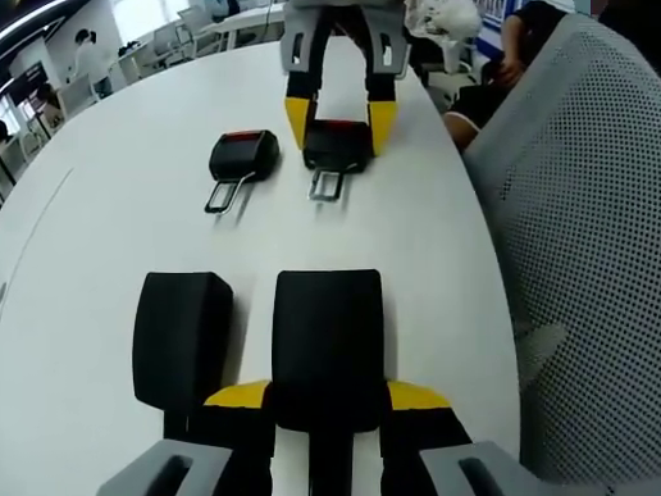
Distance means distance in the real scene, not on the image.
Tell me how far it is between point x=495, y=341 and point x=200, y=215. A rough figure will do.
221 mm
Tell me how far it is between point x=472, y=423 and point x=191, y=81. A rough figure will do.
596 mm
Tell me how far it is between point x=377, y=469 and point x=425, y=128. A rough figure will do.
278 mm
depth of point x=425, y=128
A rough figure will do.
243 mm
